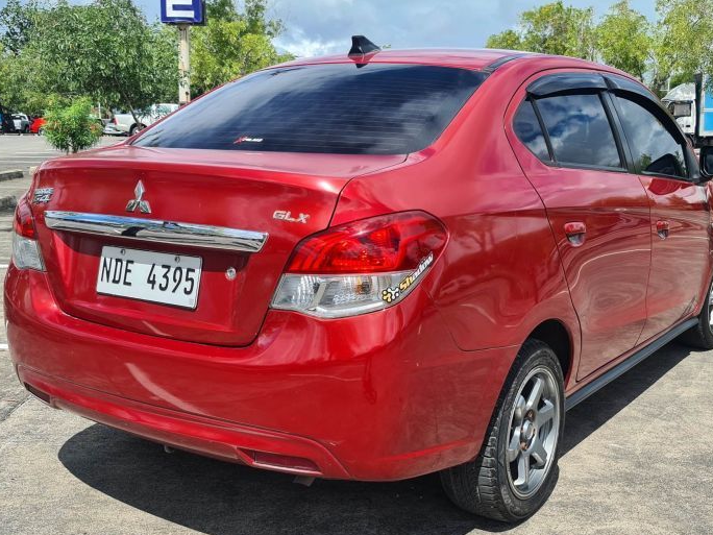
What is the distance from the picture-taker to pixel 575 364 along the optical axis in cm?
342

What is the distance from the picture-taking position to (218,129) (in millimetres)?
3275

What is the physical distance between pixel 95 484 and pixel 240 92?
169 cm

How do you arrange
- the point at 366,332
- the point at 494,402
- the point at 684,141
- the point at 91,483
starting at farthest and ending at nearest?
the point at 684,141 > the point at 91,483 > the point at 494,402 > the point at 366,332

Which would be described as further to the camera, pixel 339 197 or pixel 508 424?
pixel 508 424

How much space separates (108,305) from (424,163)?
1117mm

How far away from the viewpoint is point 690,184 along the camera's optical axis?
4.65 m

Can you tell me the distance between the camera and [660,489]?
11.2ft

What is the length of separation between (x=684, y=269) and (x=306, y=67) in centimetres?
227

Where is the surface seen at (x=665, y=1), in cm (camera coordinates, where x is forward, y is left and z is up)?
(3518, -1261, 1084)

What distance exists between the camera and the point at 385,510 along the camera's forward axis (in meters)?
3.23

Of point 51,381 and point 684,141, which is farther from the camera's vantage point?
point 684,141

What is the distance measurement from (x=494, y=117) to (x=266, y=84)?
1059 millimetres

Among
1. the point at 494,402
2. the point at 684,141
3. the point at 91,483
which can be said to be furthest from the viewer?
the point at 684,141

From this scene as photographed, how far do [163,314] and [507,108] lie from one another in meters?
1.43

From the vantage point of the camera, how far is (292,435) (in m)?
2.52

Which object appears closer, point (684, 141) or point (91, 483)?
point (91, 483)

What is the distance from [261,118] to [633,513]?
2.02m

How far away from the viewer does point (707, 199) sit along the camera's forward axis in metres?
4.86

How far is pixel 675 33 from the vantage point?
2725 centimetres

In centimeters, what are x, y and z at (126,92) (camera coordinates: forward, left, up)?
(1863, 490, 373)

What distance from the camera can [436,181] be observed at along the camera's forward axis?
266 centimetres

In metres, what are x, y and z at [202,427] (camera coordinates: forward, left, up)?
(2.64, 0.46, -0.48)
